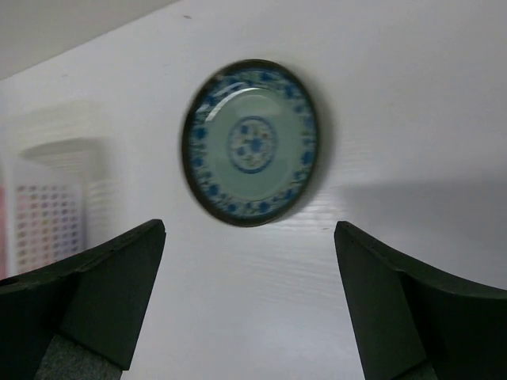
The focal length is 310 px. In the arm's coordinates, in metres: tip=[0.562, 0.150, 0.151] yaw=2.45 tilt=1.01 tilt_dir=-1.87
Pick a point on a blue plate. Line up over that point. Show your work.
Blue plate: at (250, 138)
Going straight down, the gripper lands at: (334, 215)
Offset right in the picture ≈ -0.078 m
Offset up in the picture ≈ 0.069 m
Picture right, in the arm's axes = (cos(yaw), sin(yaw)) = (cos(2.45), sin(2.45)) = (-0.770, 0.638)
Picture up, in the arm's axes = (-sin(yaw), cos(yaw)) = (-0.638, -0.770)
Move = offset right × picture right + offset up × picture up = -0.078 × (-0.770, 0.638) + 0.069 × (-0.638, -0.770) = (0.016, -0.103) m
Target = tip + move = (0.562, 0.150) + (0.016, -0.103) = (0.578, 0.047) m
Length of the move = √(0.016² + (-0.103)²) = 0.104 m
Already lined up (within 0.02 m)? 0.104 ≥ 0.02, so no
